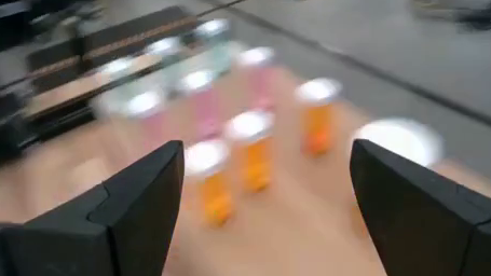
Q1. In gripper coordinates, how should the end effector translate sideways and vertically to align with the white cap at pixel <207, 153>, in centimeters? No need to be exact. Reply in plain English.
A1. In the gripper's frame, pointing the fingers straight at the white cap at pixel <207, 153> calls for a shift of 3 centimeters left and 6 centimeters down.

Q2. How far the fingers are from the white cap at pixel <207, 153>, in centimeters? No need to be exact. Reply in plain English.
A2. Right now, the white cap at pixel <207, 153> is 13 centimeters from the gripper tips.

